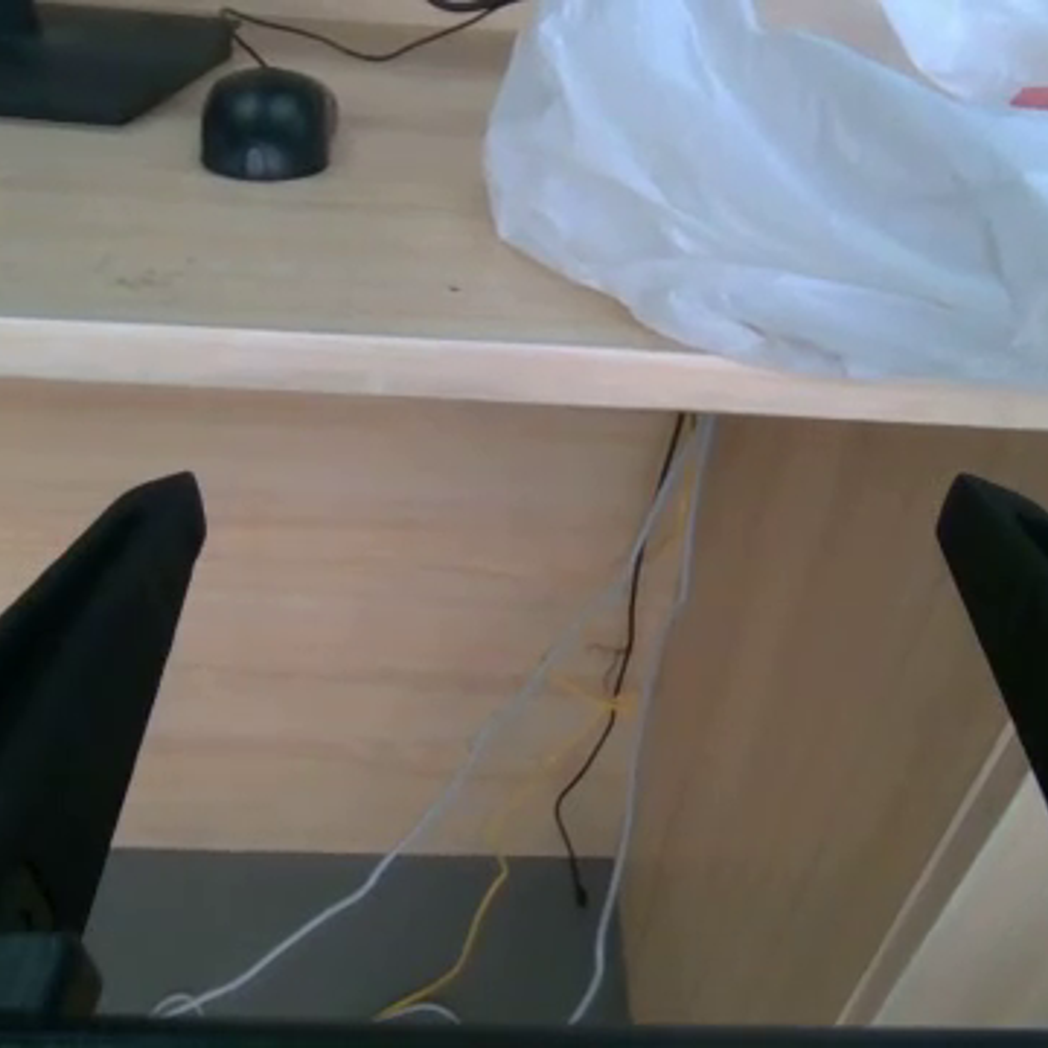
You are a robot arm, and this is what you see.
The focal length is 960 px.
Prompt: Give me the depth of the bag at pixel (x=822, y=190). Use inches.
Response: It's 9 in away.

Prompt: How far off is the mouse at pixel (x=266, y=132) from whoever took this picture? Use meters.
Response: Around 0.36 m.

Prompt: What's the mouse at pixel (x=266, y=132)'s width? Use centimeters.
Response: Looks like 5 cm.

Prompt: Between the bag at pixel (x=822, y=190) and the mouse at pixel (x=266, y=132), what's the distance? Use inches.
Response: They're about 9 in apart.

